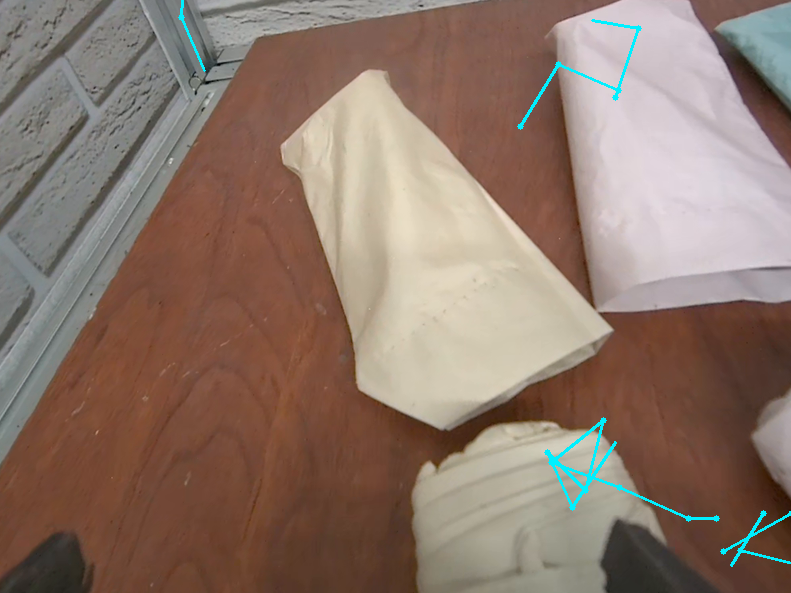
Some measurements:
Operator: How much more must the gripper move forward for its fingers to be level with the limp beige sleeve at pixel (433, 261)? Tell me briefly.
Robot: 12.0 cm more.
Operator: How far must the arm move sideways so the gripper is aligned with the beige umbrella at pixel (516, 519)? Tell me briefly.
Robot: From here, 3.9 cm right.
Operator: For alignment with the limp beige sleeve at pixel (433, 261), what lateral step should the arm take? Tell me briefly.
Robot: I'd say 3.2 cm right.
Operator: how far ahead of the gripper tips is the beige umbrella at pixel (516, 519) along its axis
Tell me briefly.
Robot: About 2.4 cm.
